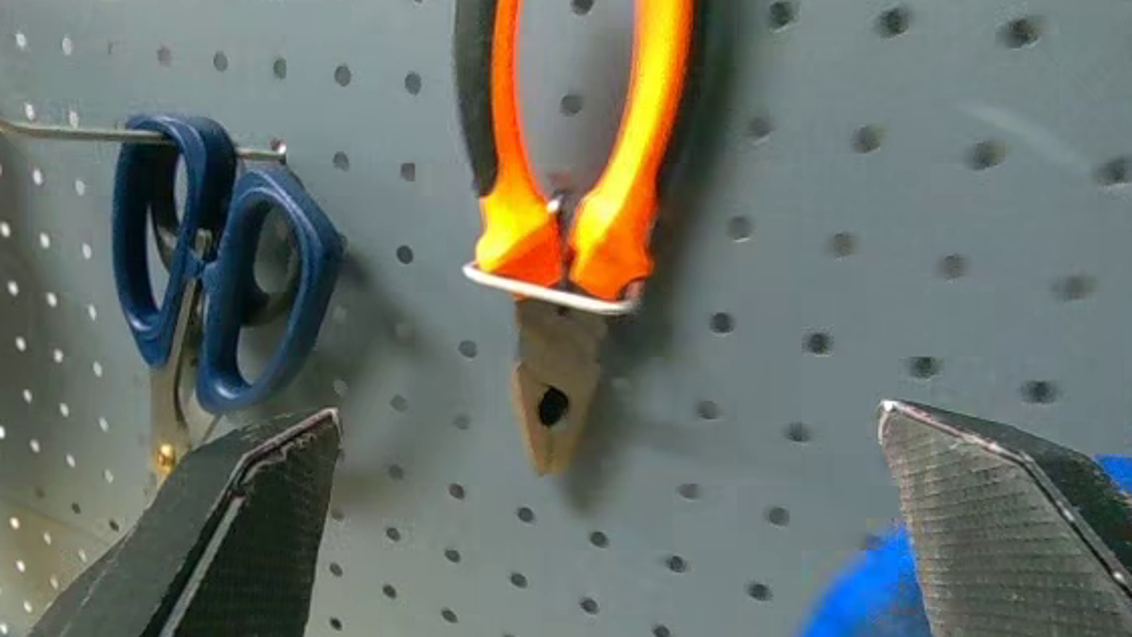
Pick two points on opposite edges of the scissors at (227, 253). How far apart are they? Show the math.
True span ≈ 8.6 cm
Edge pixels: (201, 120), (258, 403)
Apparent span = √((258 - 201)² + (403 - 120)²) = 289 px
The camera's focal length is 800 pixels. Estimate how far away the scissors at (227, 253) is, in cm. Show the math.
Depth = focal length · true span / apparent span = 800 · 8.6 / 289 = 23.8 cm
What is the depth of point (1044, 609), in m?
0.07
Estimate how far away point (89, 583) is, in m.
0.07
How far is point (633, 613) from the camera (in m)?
0.26
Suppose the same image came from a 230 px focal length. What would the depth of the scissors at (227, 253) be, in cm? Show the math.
Depth = focal length · true span / apparent span = 230 · 8.6 / 289 = 6.8 cm
